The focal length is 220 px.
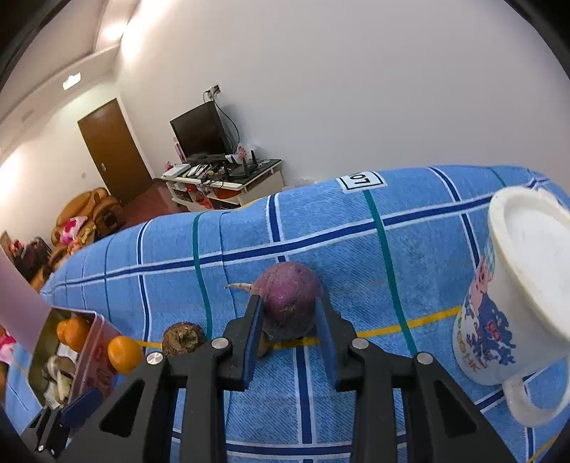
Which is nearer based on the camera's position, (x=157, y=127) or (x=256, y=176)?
(x=256, y=176)

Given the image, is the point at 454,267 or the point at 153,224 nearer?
the point at 454,267

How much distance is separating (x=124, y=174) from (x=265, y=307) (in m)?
4.529

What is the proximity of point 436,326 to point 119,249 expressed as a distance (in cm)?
32.3

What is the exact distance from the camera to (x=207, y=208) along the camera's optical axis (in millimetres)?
1812

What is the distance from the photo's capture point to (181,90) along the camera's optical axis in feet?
4.890

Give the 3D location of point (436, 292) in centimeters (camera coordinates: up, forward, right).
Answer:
(-3.6, 13.5, 11.2)

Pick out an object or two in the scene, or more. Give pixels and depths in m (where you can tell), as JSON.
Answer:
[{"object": "blue checked cloth", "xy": [356, 249], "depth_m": 0.149}, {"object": "white printed mug", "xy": [499, 303]}, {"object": "round purple turnip-like root", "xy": [289, 299], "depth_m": 0.108}]

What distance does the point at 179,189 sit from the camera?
2.039 m

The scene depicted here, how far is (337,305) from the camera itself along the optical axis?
0.501 feet

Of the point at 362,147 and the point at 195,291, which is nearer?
the point at 195,291

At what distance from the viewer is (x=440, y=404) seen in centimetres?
4.5

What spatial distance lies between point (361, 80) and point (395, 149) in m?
0.365

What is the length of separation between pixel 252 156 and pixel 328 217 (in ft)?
4.252

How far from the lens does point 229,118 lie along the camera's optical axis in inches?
55.67

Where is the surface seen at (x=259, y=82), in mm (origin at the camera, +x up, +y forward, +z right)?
(990, 1049, -168)

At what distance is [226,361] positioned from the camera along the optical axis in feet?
0.229

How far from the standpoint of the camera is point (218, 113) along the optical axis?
1.370m
